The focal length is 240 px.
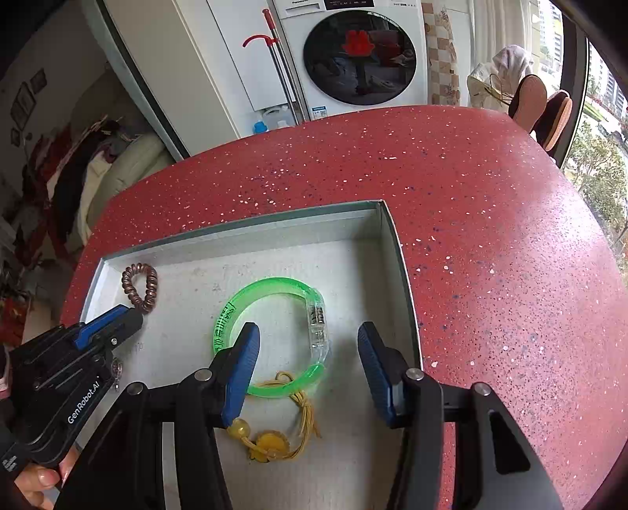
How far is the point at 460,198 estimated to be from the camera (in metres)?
0.170

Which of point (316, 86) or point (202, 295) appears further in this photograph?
point (316, 86)

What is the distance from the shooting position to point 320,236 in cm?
17.0

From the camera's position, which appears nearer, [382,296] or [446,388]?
[446,388]

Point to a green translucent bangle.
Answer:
[249,298]

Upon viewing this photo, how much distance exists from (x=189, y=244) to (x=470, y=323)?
21.2 centimetres

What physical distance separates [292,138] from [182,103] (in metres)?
0.782

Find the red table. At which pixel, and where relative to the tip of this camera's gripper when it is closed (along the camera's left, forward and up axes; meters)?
[491, 235], offset (-0.142, 0.017, 0.061)

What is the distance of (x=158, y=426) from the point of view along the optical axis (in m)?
0.060

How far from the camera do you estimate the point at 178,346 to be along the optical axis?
0.158 metres

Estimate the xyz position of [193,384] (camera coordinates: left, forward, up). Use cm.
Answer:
(3.9, 7.0, -4.0)

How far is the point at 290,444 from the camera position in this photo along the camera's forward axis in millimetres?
110

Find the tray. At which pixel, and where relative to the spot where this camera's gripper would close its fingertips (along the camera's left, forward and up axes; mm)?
[396, 253], offset (-46, -7, 44)

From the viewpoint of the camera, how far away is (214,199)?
0.245 m

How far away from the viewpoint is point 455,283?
139mm

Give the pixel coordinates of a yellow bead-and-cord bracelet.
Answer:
(271, 436)

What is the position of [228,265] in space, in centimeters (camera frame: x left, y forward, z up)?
(6.3, 18.6, 0.2)

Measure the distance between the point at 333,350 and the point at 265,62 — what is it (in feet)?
3.918

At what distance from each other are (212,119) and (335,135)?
2.572 ft

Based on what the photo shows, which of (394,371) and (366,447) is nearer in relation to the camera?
(394,371)

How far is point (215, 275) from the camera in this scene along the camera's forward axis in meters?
0.184
